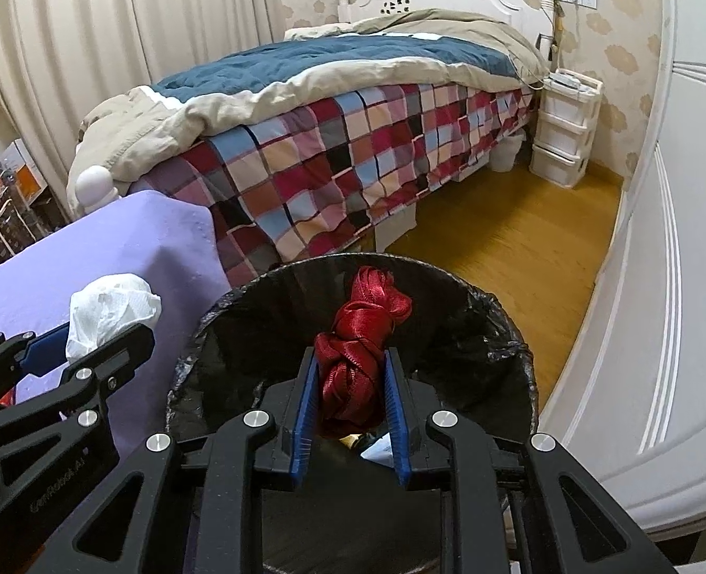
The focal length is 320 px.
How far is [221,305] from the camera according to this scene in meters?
0.266

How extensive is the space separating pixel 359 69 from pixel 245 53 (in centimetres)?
124.7

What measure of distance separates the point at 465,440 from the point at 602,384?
439 mm

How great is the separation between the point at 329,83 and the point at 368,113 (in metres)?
0.127

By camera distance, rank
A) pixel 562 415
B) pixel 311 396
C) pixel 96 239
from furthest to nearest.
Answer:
pixel 562 415 > pixel 96 239 > pixel 311 396

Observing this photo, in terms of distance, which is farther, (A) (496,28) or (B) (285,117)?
(A) (496,28)

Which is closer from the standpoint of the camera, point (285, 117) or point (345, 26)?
point (285, 117)

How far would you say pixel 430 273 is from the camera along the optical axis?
0.901 ft

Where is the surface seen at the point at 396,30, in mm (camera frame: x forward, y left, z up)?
(1314, -232, 1364)

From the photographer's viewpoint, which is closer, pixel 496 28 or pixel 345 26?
pixel 496 28

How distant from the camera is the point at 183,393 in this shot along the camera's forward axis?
0.219 m

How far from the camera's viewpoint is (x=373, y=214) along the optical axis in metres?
0.786

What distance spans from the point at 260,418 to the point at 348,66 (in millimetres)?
674

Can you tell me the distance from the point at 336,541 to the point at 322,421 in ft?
0.443

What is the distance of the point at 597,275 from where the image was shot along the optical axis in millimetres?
920

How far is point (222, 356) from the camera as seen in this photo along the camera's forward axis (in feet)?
0.862

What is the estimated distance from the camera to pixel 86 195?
0.996 feet

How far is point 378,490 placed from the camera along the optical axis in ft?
0.763

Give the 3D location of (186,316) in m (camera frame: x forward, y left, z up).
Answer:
(0.268, 0.153, -0.028)

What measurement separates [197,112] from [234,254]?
0.260m

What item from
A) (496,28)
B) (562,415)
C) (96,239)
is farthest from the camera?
(496,28)

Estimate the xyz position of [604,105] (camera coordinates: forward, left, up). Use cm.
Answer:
(111.7, -134.6, 95.3)

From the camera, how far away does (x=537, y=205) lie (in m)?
1.252
